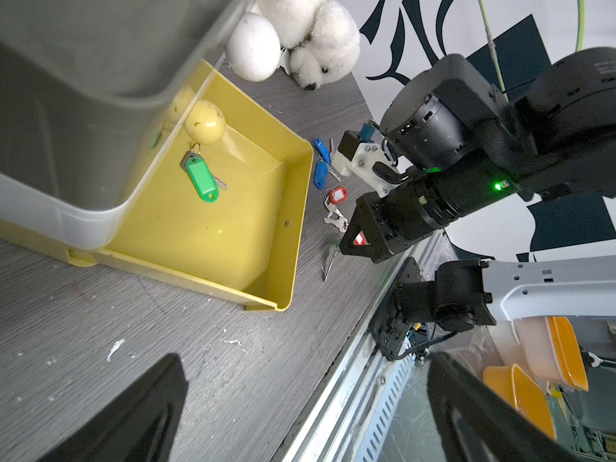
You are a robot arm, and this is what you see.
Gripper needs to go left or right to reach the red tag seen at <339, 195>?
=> right
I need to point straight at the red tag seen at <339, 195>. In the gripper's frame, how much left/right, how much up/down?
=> 6.5 cm right / 7.3 cm down
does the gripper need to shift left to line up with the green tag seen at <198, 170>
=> yes
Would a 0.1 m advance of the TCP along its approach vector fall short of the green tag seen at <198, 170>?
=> yes
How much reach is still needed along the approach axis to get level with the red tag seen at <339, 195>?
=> 35.5 cm
